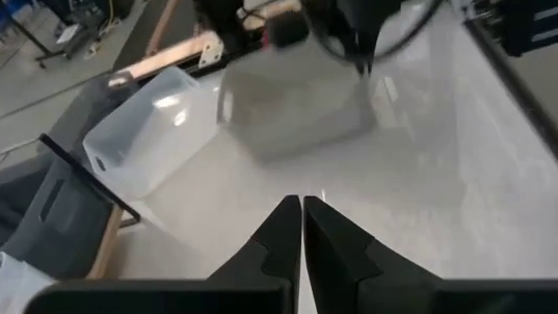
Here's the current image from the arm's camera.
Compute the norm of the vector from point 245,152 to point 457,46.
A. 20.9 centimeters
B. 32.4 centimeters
B
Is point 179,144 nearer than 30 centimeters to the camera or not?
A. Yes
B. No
B
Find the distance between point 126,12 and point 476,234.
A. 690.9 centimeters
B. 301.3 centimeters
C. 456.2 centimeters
C
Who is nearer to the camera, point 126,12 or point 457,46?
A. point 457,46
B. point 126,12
A
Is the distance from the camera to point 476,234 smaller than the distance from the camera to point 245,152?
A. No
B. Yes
B
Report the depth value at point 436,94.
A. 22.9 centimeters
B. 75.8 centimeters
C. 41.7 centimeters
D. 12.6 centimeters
C
